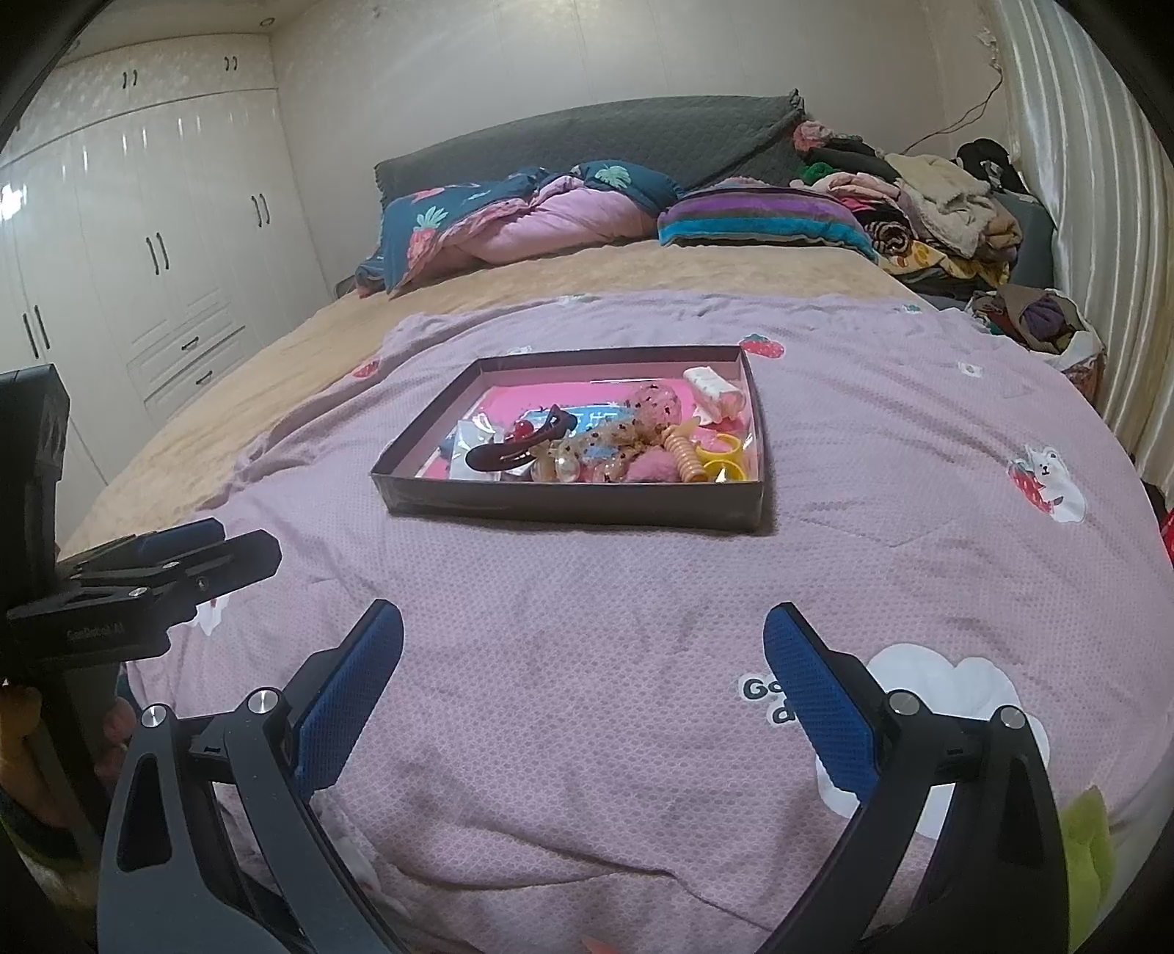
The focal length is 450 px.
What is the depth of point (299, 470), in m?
0.458
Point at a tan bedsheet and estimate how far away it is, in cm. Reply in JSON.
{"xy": [348, 336], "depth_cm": 100.9}
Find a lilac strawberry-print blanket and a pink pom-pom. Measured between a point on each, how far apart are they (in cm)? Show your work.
Lilac strawberry-print blanket: pixel (596, 759), depth ≈ 18.4 cm
Pink pom-pom: pixel (654, 465), depth ≈ 30.2 cm
Gap in the image plane ≈ 14.8 cm
Depth gap = 30.2 - 18.4 = 11.8 cm
Straight-line distance = √(gap in the image plane² + depth gap²) = √(14.8² + 11.8²) = 18.9 cm
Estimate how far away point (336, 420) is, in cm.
50.9
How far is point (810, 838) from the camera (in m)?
0.135
